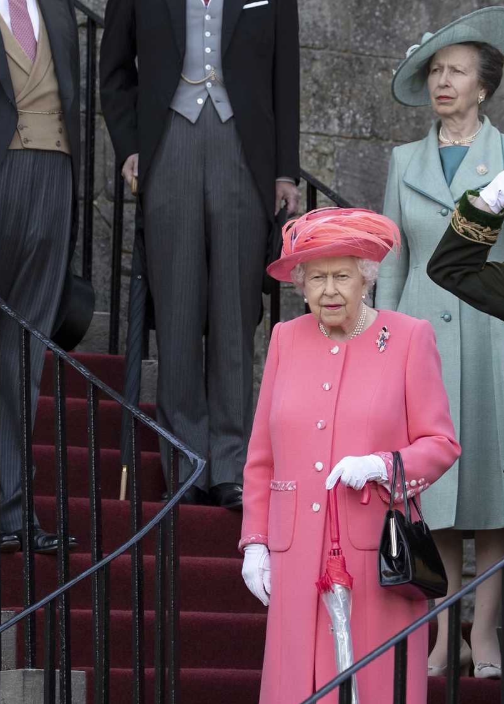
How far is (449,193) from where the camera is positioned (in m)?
13.3

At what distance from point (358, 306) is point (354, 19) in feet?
22.3

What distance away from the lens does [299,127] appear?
15.7 metres

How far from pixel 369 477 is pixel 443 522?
256 centimetres

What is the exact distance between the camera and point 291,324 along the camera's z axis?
1098cm

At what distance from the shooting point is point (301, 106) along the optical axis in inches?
680

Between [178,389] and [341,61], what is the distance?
13.8ft

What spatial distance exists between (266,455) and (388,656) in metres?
0.69

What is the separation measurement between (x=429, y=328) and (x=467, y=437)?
7.83ft

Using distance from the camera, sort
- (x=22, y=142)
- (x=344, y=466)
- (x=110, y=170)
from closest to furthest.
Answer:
(x=344, y=466)
(x=22, y=142)
(x=110, y=170)

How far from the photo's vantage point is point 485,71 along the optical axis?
43.5 ft

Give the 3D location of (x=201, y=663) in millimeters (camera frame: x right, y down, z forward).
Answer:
(-136, 832, 12457)

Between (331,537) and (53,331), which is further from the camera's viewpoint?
(53,331)

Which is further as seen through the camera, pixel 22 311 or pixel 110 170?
pixel 110 170

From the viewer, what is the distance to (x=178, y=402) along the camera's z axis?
13440 millimetres

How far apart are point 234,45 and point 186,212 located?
22.2 inches

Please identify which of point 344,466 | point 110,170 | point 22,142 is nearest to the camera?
point 344,466

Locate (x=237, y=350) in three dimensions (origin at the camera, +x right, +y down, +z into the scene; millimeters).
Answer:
(-41, -5, 13571)

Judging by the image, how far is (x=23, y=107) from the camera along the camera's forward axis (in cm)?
1313

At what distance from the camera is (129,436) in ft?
42.6

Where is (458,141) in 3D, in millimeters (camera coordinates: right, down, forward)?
(592, -606, 13392)

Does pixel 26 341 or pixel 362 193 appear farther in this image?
pixel 362 193

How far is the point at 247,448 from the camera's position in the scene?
13.2m
